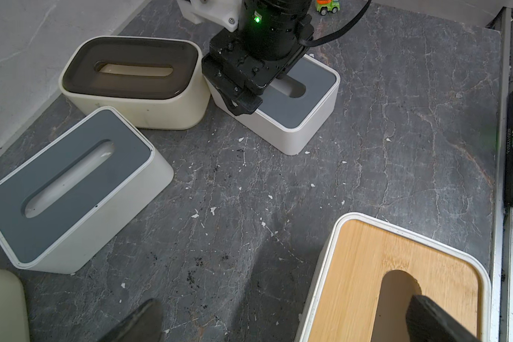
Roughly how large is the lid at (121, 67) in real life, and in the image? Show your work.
Physical size ≈ 18.5 cm
Edges: (68, 65), (194, 70)
Apparent size = sqrt((194 - 68)^2 + (70 - 65)^2) = 126 px
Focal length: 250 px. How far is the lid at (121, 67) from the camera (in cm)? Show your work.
Depth = focal length * physical size / apparent size = 250 * 18.5 / 126 = 36.7 cm
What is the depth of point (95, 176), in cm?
30.6
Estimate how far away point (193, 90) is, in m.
0.359
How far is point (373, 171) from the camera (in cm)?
36.4
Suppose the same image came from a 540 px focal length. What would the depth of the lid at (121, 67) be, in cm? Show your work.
Depth = focal length * physical size / apparent size = 540 * 18.5 / 126 = 79.3 cm
